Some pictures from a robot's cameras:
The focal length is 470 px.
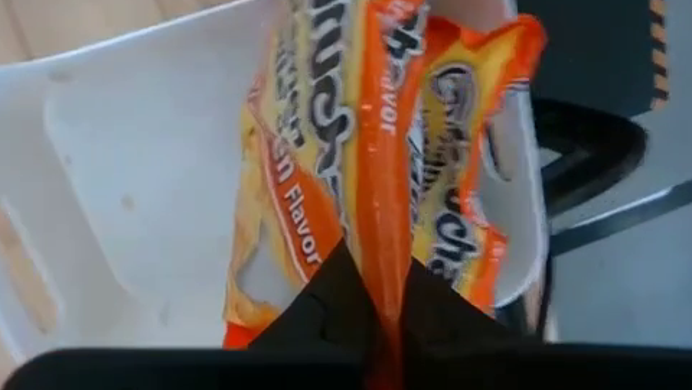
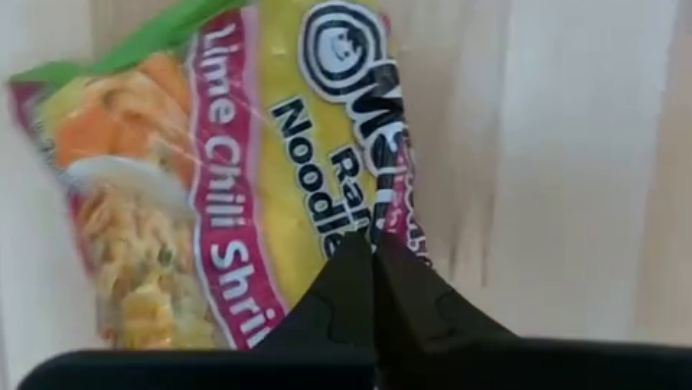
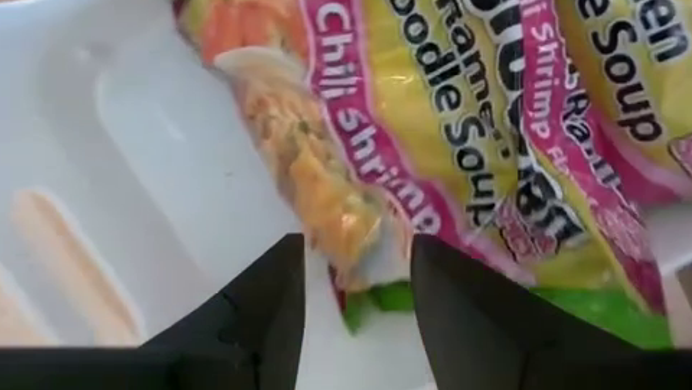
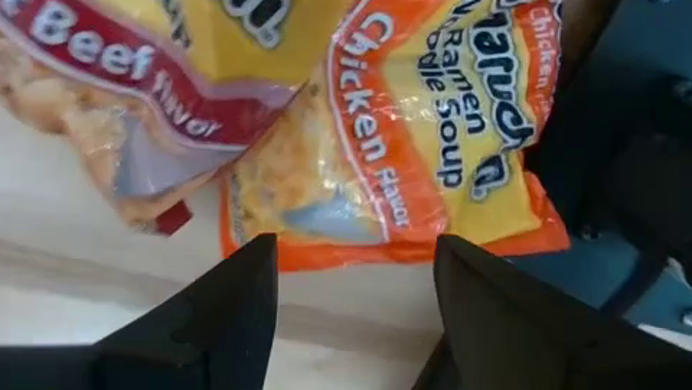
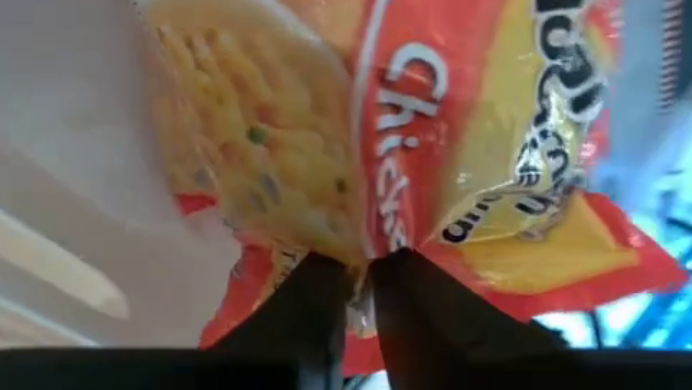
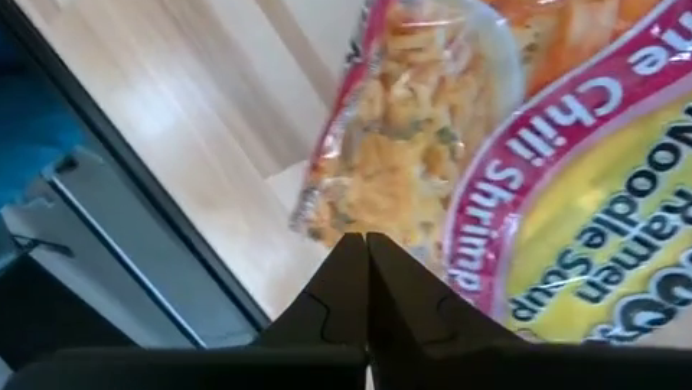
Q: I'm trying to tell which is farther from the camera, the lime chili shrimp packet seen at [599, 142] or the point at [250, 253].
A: Between the point at [250, 253] and the lime chili shrimp packet seen at [599, 142], the one that lies farther from the camera is the point at [250, 253].
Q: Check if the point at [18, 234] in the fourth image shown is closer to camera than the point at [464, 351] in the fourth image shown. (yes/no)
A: no
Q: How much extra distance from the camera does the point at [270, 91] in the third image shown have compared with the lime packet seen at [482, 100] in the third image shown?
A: How much farther the point at [270, 91] in the third image shown is than the lime packet seen at [482, 100] in the third image shown from the camera: 3 centimetres.
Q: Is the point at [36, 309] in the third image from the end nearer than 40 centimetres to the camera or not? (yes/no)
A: yes
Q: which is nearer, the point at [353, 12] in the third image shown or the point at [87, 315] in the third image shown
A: In the depth comparison of the point at [353, 12] in the third image shown and the point at [87, 315] in the third image shown, the closer one is the point at [353, 12] in the third image shown.
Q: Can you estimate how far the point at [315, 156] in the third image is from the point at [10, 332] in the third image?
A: The estimated distance from the point at [315, 156] in the third image to the point at [10, 332] in the third image is 17 centimetres.
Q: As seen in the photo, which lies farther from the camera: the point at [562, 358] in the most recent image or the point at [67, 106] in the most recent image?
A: Depth comparison of the point at [562, 358] in the most recent image and the point at [67, 106] in the most recent image: the farther is the point at [67, 106] in the most recent image.
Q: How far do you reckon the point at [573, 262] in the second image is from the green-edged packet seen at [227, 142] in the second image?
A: Measured in 3D, the distance from the point at [573, 262] in the second image to the green-edged packet seen at [227, 142] in the second image is 11 centimetres.
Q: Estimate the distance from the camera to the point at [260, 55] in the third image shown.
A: Looking through the camera, the point at [260, 55] in the third image shown is about 13 centimetres away.
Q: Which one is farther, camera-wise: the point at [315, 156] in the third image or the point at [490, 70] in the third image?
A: Given the point at [315, 156] in the third image and the point at [490, 70] in the third image, the farther one from the lens is the point at [315, 156] in the third image.
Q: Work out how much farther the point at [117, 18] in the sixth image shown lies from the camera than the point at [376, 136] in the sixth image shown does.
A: Subtracting the depth of the point at [376, 136] in the sixth image shown from that of the point at [117, 18] in the sixth image shown gives 5 centimetres.
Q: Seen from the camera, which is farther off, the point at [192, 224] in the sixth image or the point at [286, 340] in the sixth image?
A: Between the point at [192, 224] in the sixth image and the point at [286, 340] in the sixth image, the one lying at greater depth is the point at [192, 224] in the sixth image.
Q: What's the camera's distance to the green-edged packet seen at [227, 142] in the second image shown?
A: The depth of the green-edged packet seen at [227, 142] in the second image shown is 12 centimetres.
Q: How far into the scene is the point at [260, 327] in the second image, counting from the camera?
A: The depth at the point at [260, 327] in the second image is 12 centimetres.
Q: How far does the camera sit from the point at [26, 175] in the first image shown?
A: Along the camera's viewing axis, the point at [26, 175] in the first image shown is 21 centimetres out.
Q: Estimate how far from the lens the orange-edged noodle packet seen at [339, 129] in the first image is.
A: In camera coordinates, the orange-edged noodle packet seen at [339, 129] in the first image has a depth of 9 centimetres.
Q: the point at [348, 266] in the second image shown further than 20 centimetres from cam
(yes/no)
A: no
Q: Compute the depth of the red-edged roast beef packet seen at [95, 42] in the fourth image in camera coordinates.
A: The estimated depth of the red-edged roast beef packet seen at [95, 42] in the fourth image from the camera is 10 centimetres.
